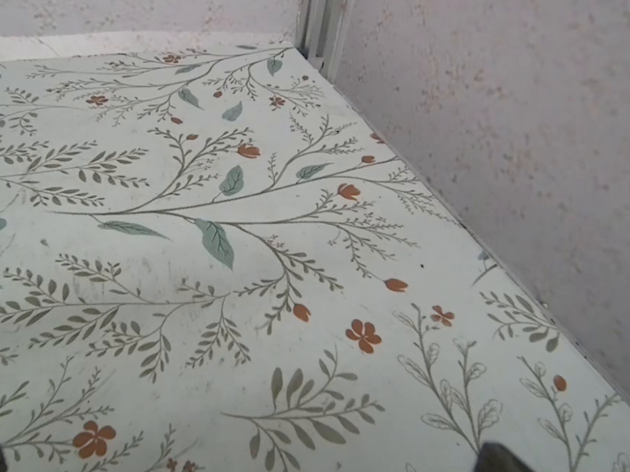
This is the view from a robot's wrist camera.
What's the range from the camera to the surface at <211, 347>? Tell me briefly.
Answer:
218 mm or so.
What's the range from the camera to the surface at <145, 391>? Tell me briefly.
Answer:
197 mm or so.
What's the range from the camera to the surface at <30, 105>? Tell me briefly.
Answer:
319 mm or so.
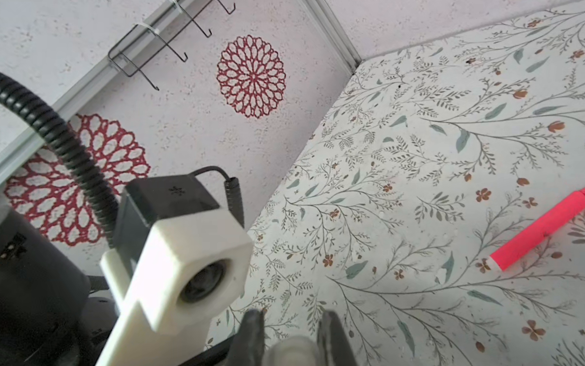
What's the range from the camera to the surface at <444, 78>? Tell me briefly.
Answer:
527 mm or so.
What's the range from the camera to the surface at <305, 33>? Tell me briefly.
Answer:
774 mm or so.
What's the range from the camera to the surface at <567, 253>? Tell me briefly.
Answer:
283 mm or so.
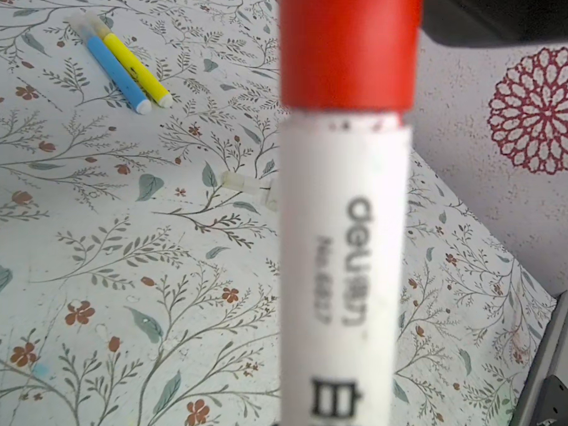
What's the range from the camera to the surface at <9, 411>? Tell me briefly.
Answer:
243 mm or so.
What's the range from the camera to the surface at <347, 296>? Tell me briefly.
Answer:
48 mm or so.
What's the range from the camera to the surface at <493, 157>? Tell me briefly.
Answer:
637 mm or so.
